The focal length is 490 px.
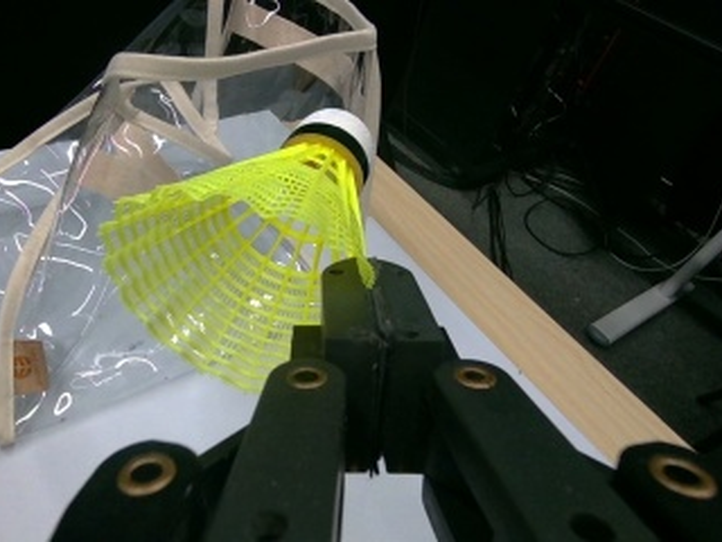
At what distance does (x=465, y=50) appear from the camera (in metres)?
1.534

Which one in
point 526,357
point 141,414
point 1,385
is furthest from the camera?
point 526,357

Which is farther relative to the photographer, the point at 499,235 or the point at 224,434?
the point at 499,235

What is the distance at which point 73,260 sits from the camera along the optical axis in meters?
0.346

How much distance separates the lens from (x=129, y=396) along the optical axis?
300 millimetres

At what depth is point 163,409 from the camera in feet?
0.987

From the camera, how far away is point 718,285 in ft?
5.491

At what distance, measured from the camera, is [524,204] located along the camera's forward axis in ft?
5.728

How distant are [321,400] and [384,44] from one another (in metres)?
1.459

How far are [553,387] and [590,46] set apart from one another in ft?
5.303

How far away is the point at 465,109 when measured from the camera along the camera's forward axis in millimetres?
1620

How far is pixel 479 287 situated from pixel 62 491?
0.371 metres

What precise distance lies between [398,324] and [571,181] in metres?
2.001

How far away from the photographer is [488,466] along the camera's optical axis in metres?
0.057

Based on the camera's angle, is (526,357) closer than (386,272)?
No

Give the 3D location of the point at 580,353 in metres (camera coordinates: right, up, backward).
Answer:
(0.195, -0.074, -0.454)

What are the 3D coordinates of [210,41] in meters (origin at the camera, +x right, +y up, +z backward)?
(-0.116, 0.176, -0.367)

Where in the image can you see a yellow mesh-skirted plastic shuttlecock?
[240, 265]
